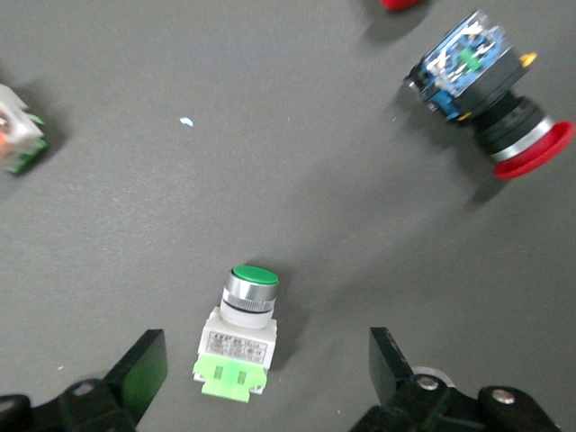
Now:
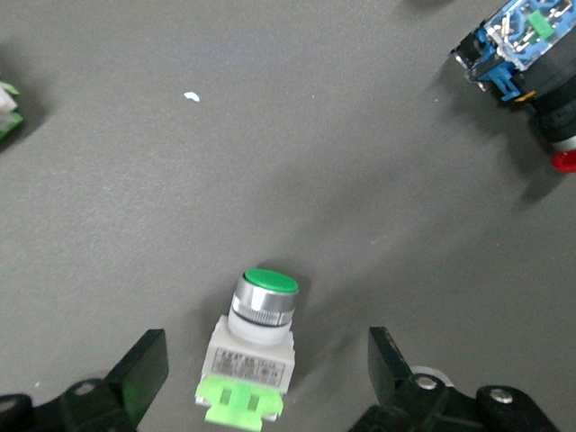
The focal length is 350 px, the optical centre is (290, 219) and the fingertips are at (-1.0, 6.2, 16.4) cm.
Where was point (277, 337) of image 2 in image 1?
[261, 322]
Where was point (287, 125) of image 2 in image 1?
[267, 144]
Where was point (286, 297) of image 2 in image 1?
[268, 288]
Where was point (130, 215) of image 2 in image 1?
[137, 222]
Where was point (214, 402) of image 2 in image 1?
[209, 378]
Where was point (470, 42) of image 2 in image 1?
[416, 73]
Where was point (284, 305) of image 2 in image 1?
[266, 295]
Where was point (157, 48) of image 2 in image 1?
[156, 81]
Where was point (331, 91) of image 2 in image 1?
[304, 114]
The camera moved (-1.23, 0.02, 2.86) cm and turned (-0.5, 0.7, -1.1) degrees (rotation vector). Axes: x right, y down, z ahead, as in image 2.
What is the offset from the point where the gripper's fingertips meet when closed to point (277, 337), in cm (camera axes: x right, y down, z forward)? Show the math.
In image 1: (261, 322)
Lens distortion: small
Corrected for the turn = (261, 322) rotated by (0.5, -0.7, 1.1) degrees = (255, 318)
Disparity in x = 255 - 277 = -22 px
Pixels from centre = 255 - 290 = -35 px
Depth = (focal length · move right - pixels from centre · move ahead) / disparity = (350 · (-1.23) - (-35) · 2.86) / (-22) = (-430.5 - (-100.1)) / (-22) = -330.4 / (-22) = 15.0 cm
Right of the camera = (x - centre x) · depth / focal length = (277 - 290) · 15.0 / 350 = -0.6 cm
Down from the camera = (y - centre y) · depth / focal length = (337 - 219) · 15.0 / 350 = 5.1 cm
From the fingertips = (right, down, depth) - fingertips = (-0.6, 5.1, 15.0) - (-1.0, 6.2, 16.4) = (0.4, -1.1, -1.4) cm
If I closed now, would that point be between the fingertips? maybe
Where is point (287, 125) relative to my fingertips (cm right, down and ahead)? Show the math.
In image 1: (267, 144)
Lens distortion: small
Corrected for the turn = (267, 144) rotated by (0.5, -0.7, 1.1) degrees = (264, 140)
Disparity in x = 264 - 287 = -23 px
Pixels from centre = 264 - 290 = -26 px
Depth = (focal length · move right - pixels from centre · move ahead) / disparity = (350 · (-1.23) - (-26) · 2.86) / (-23) = (-430.5 - (-74.36)) / (-23) = -356.14 / (-23) = 15.5 cm
Right of the camera = (x - centre x) · depth / focal length = (287 - 290) · 15.5 / 350 = -0.1 cm
Down from the camera = (y - centre y) · depth / focal length = (125 - 219) · 15.5 / 350 = -4.2 cm
From the fingertips = (right, down, depth) - fingertips = (-0.1, -4.2, 15.5) - (-1.0, 6.2, 16.4) = (0.9, -10.4, -0.9) cm
If I closed now, would that point be between the fingertips? no
